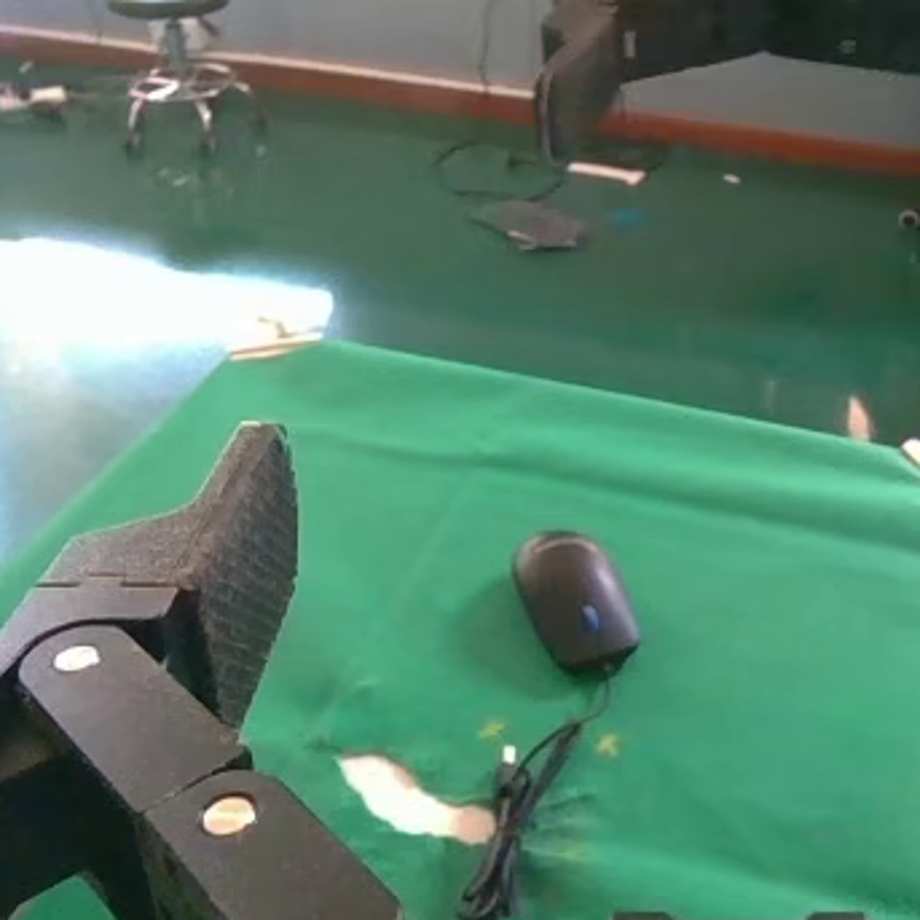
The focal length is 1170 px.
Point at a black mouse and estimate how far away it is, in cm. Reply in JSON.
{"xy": [575, 599], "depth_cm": 68.1}
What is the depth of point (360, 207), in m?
3.002
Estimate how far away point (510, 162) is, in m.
3.286
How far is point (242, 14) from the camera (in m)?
3.616
